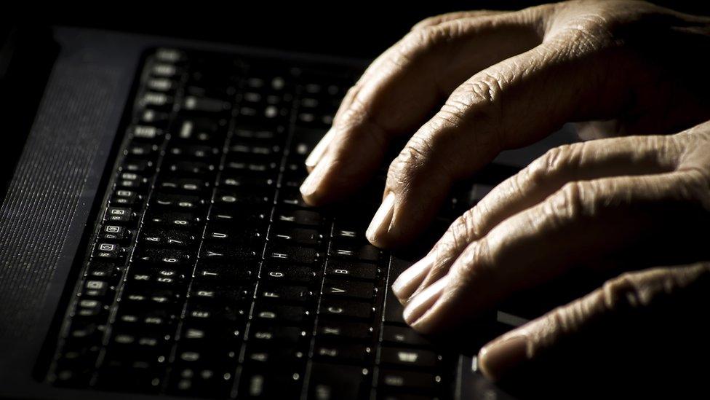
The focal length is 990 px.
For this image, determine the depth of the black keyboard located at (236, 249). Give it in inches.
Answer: 25 in
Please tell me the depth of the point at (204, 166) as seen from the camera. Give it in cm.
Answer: 70 cm
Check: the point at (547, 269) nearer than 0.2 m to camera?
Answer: nope
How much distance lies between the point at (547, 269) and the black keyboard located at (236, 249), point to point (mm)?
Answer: 198 mm
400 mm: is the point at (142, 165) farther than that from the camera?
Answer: yep
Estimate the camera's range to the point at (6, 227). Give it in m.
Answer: 0.65 m
